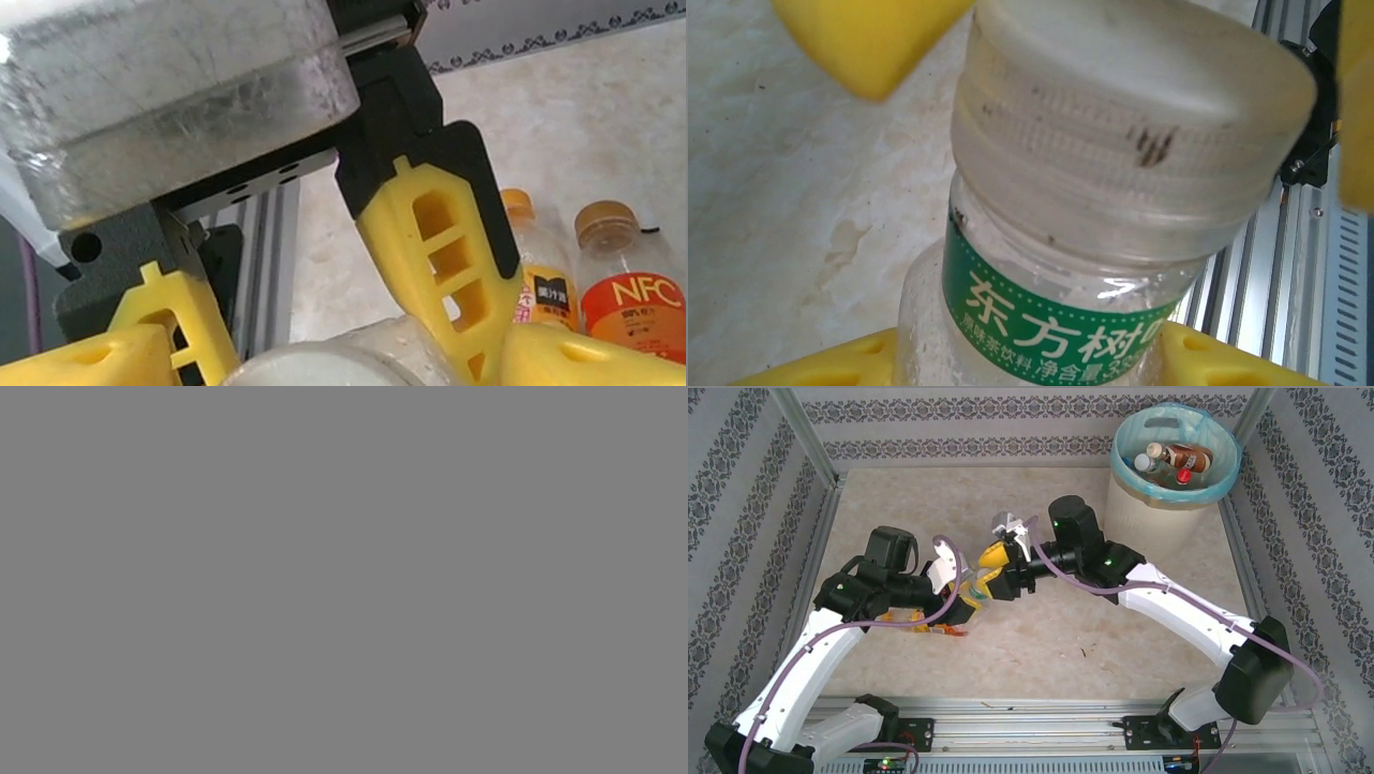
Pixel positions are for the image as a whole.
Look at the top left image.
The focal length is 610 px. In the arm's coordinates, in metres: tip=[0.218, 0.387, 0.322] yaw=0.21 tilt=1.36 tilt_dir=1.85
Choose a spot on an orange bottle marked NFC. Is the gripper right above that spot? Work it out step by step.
Orange bottle marked NFC: at (640, 312)
Spot straight below the gripper: (335, 355)
Error right in the picture ≈ 0.104 m
Error up in the picture ≈ 0.146 m
Picture right, in the arm's axes = (cos(yaw), sin(yaw)) = (cos(0.21), sin(0.21)) = (0.978, 0.208)
Picture up, in the arm's axes = (-sin(yaw), cos(yaw)) = (-0.208, 0.978)
Move = error right * picture right + error up * picture up = 0.104 * (0.978, 0.208) + 0.146 * (-0.208, 0.978) = (0.071, 0.164) m
Goal = tip + move = (0.218, 0.387) + (0.071, 0.164) = (0.289, 0.551) m
Distance to move = sqrt(0.071^2 + 0.164^2) = 0.179 m
Lined up (within 0.02 m)? 0.179 >= 0.02, so no
